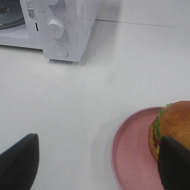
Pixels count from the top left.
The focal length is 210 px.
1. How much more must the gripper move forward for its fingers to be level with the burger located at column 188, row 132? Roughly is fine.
around 0.14 m
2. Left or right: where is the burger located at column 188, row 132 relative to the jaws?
right
